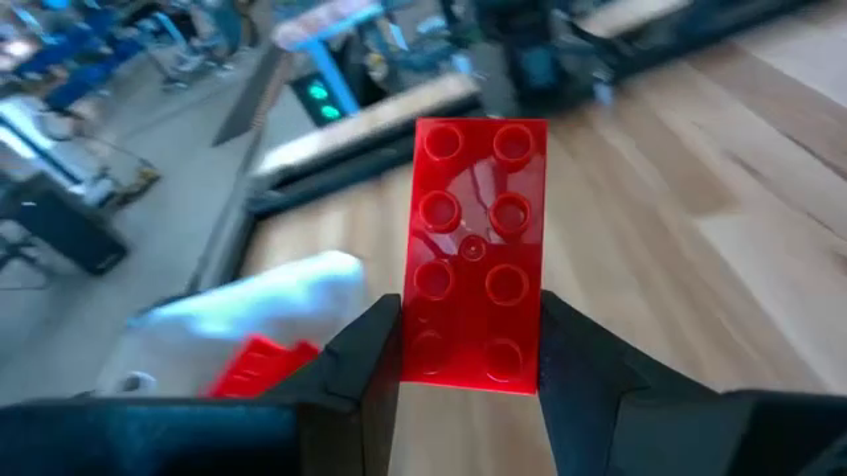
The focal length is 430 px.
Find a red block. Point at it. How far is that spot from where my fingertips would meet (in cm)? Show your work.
Where the fingertips would meet: at (466, 317), depth ≈ 11.0 cm
Red block: at (471, 288), depth ≈ 9.4 cm
Forward = object depth - fingertip depth = 9.4 - 11.0 = -1.6 cm
Right of the fingertips ≈ 0.0 cm
Down from the fingertips ≈ -0.9 cm
Total distance = sqrt(forward^2 + right^2 + down^2) = sqrt((-1.6)^2 + 0.0^2 + (-0.9)^2) = 1.8 cm
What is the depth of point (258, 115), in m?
3.580
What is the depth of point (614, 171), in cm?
35.1
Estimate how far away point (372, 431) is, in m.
0.067
